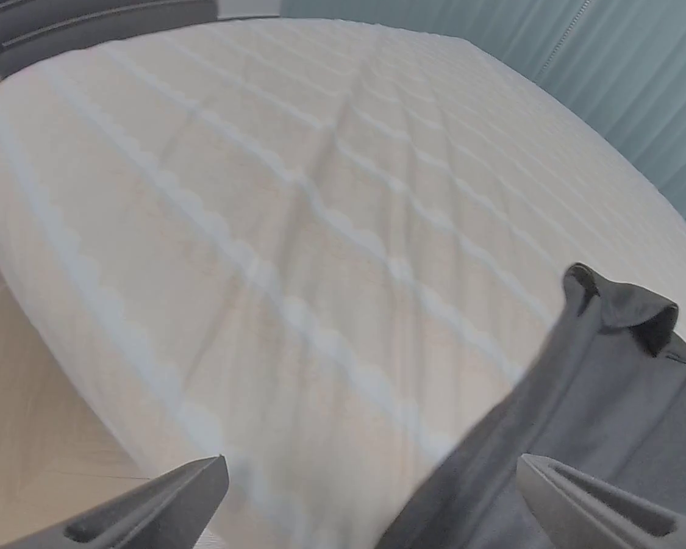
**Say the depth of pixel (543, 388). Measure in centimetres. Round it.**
Maybe 17 cm.

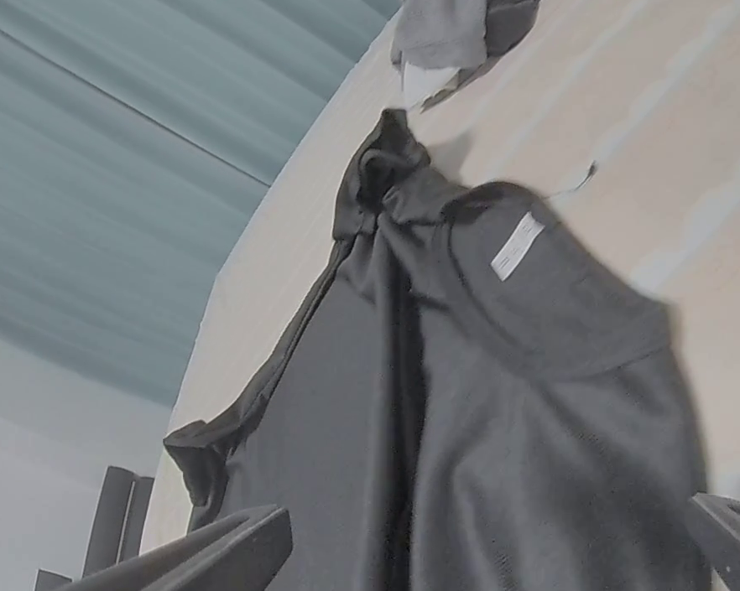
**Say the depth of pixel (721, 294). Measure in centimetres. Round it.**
Maybe 11 cm.

